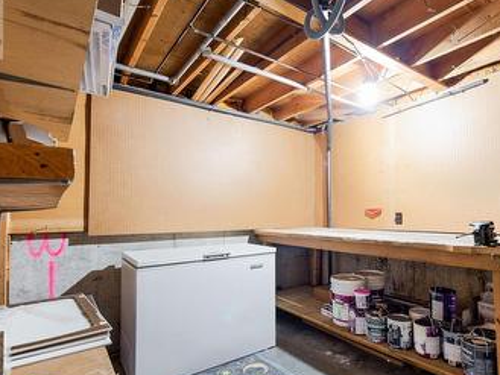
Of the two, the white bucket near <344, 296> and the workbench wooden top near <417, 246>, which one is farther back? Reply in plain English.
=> I think the white bucket.
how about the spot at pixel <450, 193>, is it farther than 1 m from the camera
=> yes
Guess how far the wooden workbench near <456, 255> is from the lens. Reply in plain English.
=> Close to 1.7 m.
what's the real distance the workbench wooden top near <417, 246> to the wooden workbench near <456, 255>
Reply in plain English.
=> Straight line: 0.2 m.
